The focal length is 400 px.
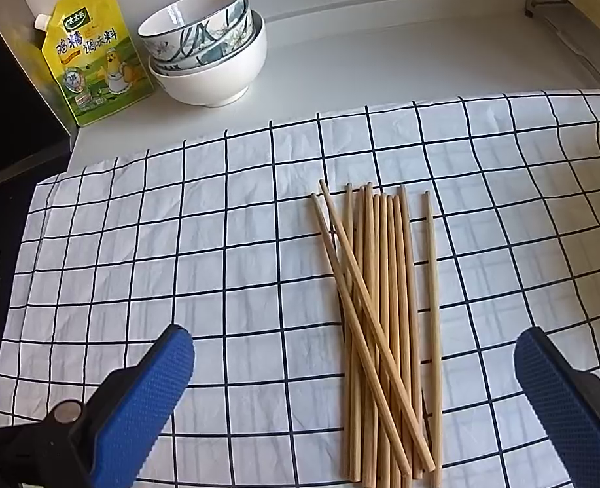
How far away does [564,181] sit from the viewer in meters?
0.307

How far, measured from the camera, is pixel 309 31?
18.33 inches

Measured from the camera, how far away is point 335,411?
0.263 m

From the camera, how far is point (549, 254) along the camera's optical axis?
11.02 inches

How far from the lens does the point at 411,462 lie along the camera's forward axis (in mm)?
231

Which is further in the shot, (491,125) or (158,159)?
(158,159)

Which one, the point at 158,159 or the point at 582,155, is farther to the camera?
the point at 158,159

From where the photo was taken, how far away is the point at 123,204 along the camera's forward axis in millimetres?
392

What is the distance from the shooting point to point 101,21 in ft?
1.302

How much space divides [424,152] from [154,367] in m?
0.319

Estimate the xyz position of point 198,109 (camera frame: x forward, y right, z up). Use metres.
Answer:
(0.449, -0.124, 0.157)

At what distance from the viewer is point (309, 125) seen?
371 millimetres

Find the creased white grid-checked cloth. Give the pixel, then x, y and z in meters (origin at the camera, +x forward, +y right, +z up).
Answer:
[198,236], at (0.355, -0.092, 0.006)

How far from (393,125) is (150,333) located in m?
0.286

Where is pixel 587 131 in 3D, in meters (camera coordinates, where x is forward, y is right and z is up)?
(0.313, 0.285, 0.109)

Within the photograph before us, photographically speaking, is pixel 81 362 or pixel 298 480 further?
pixel 81 362

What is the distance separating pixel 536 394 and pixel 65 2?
568mm

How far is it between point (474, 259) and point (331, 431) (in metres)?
0.170
